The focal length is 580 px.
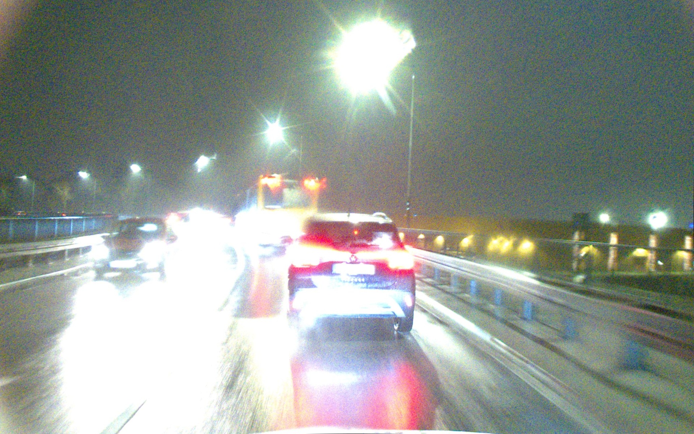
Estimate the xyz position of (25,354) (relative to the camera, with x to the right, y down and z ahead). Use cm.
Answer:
(-360, 148, 642)

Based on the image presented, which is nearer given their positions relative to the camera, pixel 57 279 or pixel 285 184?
pixel 57 279

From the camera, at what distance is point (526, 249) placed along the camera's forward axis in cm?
1539

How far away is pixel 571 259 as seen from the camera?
1278 cm

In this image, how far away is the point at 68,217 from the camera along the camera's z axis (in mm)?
26306

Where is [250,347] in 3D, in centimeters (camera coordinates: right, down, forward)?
(-120, 149, 682)

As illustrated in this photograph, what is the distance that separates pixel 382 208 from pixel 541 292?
2317 mm

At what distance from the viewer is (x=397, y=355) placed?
6.70 meters

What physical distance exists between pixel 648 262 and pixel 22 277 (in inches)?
515

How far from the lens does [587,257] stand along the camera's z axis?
40.0ft

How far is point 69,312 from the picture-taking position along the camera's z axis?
9.32 metres

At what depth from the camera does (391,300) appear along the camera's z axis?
22.2ft

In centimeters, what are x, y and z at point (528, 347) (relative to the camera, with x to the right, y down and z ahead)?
(202, 146, 671)

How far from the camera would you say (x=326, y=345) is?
662 cm

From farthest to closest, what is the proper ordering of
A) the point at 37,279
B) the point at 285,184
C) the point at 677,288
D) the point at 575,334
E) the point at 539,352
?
1. the point at 285,184
2. the point at 37,279
3. the point at 677,288
4. the point at 575,334
5. the point at 539,352

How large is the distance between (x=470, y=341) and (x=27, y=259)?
12515 mm

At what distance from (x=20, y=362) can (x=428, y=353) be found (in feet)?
14.3

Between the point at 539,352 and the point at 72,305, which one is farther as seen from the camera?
the point at 72,305

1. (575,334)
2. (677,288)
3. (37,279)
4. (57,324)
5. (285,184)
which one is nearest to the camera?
(575,334)

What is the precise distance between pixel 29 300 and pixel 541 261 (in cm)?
1110

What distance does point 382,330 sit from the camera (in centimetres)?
681

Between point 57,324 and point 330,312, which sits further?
point 57,324

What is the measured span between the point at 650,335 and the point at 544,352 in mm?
1617
